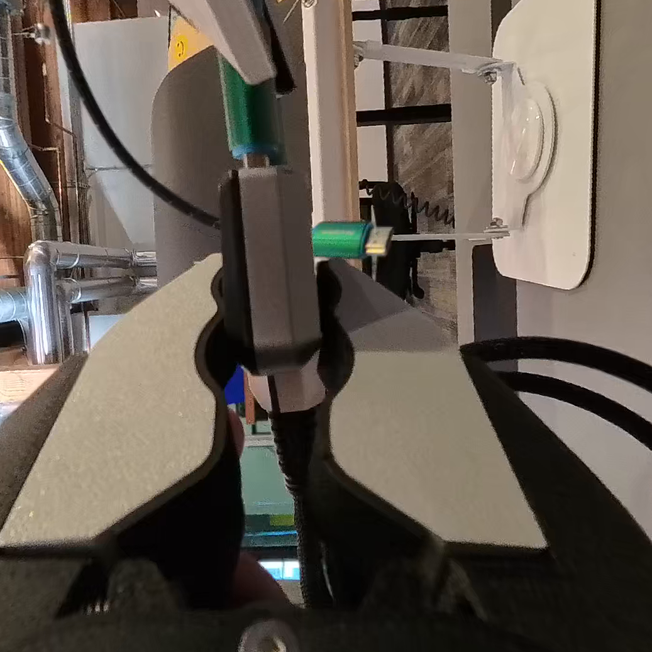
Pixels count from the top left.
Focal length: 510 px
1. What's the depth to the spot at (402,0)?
That's 3.89 metres.
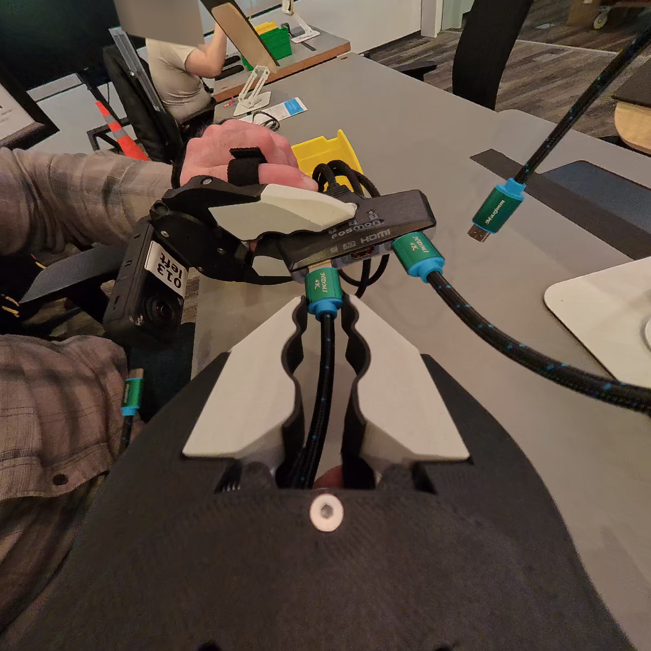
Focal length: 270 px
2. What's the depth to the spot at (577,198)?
That's 0.41 metres.
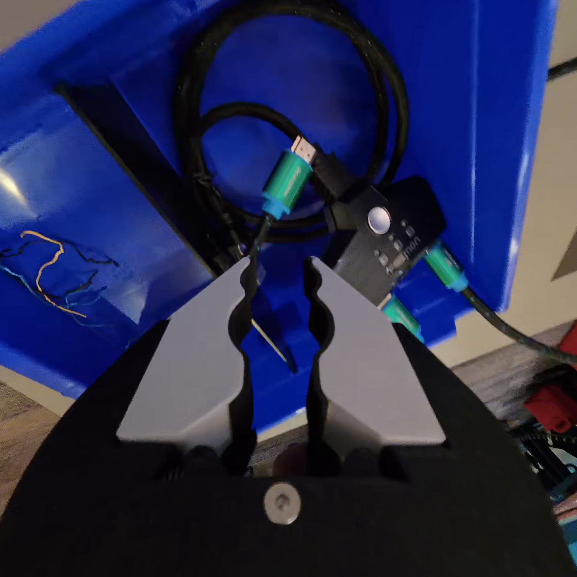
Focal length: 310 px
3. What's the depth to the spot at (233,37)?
That's 0.16 metres.
